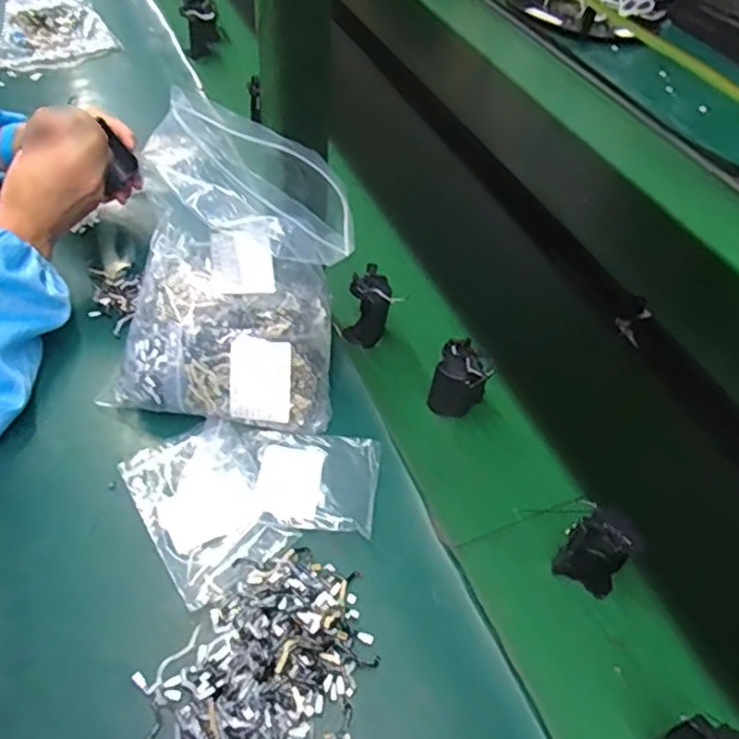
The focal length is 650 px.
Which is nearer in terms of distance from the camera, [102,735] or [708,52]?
[102,735]

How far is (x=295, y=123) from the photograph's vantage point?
0.50 metres

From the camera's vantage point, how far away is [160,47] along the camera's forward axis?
1.04 metres

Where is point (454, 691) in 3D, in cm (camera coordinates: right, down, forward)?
(5.7, 21.7, 43.7)

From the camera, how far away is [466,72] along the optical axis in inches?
63.95

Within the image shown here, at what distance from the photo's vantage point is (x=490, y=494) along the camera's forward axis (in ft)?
1.81

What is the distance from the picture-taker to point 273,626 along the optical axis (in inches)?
17.43

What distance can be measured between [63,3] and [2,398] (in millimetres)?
838

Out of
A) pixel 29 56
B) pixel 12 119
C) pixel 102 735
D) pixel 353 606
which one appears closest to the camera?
pixel 102 735

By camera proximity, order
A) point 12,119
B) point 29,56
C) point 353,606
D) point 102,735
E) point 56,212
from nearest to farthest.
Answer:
point 102,735 → point 353,606 → point 56,212 → point 12,119 → point 29,56

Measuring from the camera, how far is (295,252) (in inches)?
20.24

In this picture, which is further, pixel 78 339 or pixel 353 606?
pixel 78 339

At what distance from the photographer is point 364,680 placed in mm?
439

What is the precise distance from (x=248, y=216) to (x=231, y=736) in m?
0.36

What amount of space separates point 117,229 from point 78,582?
42.9 cm

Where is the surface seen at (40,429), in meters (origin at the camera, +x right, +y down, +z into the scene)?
(-0.286, 0.052, 0.562)

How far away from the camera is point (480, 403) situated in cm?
61.6

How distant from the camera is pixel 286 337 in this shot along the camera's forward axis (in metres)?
0.55

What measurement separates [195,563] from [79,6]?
1000 mm

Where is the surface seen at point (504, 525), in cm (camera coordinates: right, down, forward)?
(11.1, 12.8, 53.2)

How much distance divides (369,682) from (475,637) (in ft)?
0.27

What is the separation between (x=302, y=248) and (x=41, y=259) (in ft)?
0.86
